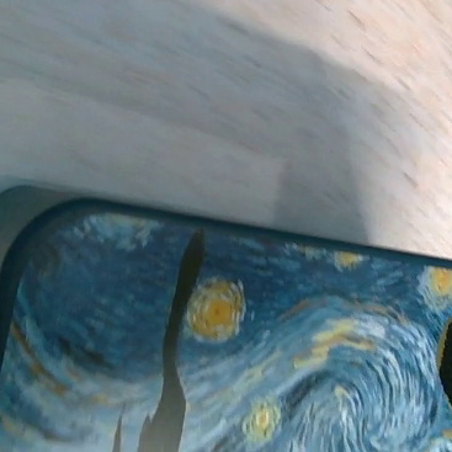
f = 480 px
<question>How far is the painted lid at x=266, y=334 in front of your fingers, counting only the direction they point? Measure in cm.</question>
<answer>0.9 centimetres</answer>
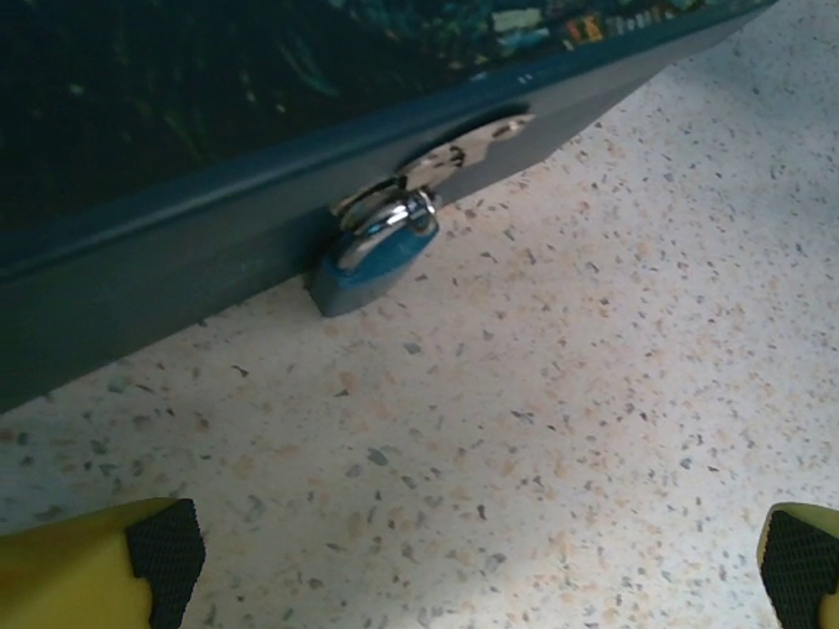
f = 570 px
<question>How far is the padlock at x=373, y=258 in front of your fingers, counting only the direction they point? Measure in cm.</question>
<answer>2.9 centimetres</answer>
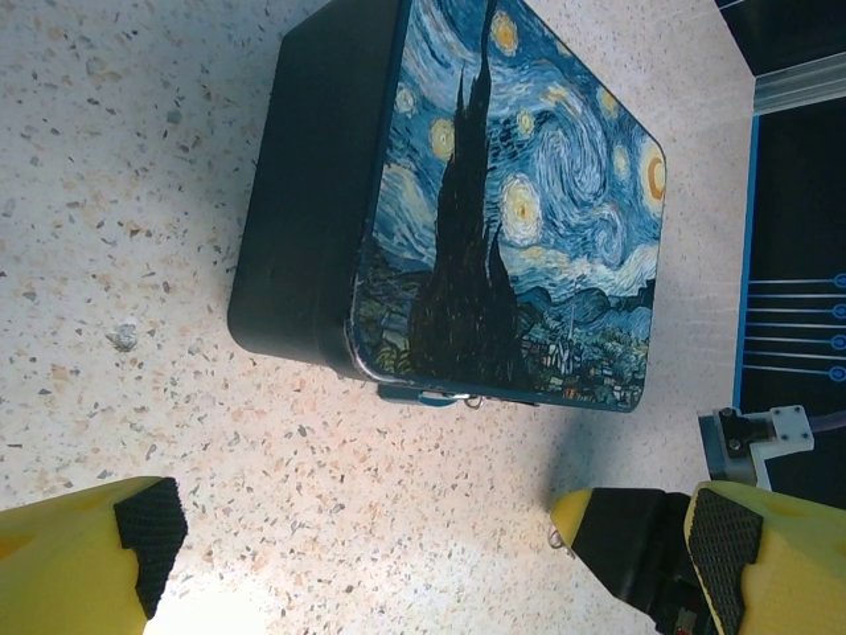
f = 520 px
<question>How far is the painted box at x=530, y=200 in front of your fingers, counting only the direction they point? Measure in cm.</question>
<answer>10.4 centimetres</answer>
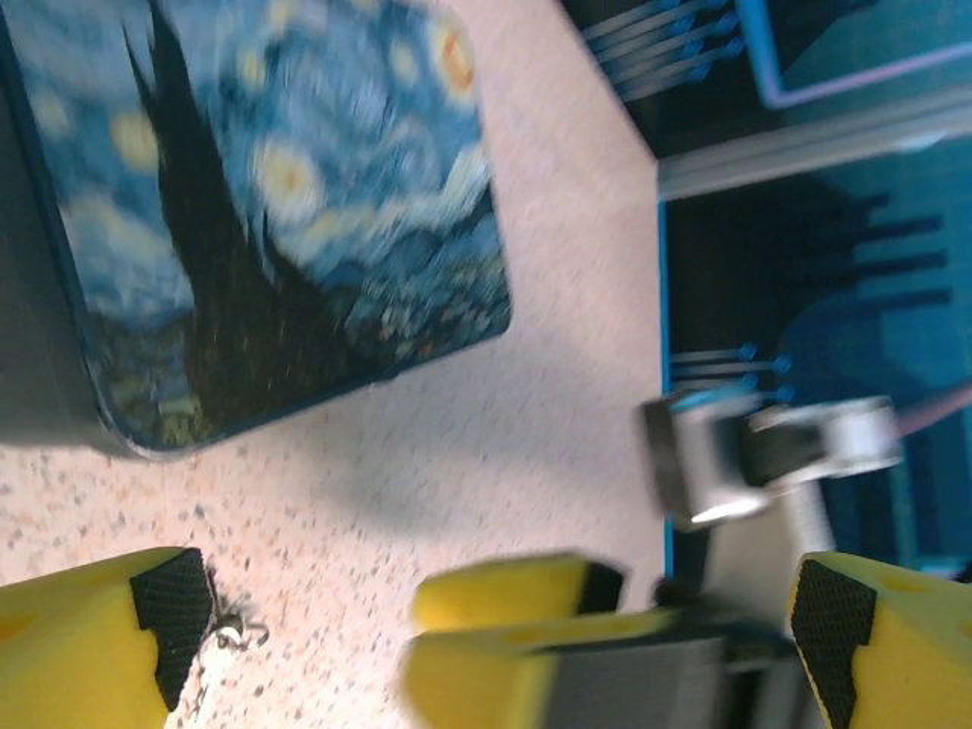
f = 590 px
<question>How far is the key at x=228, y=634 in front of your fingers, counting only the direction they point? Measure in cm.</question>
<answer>7.6 centimetres</answer>
